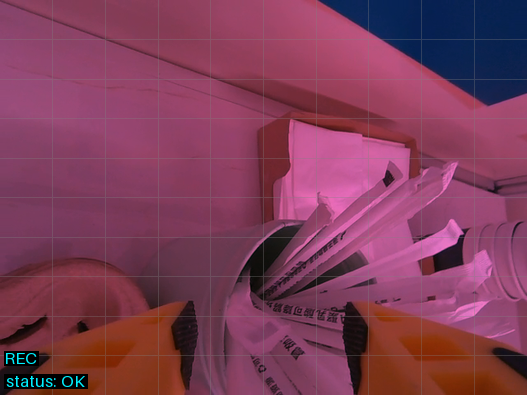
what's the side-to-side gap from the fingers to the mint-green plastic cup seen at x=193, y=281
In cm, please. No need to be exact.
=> Left by 4 cm.
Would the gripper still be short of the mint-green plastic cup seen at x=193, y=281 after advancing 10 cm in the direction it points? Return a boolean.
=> False
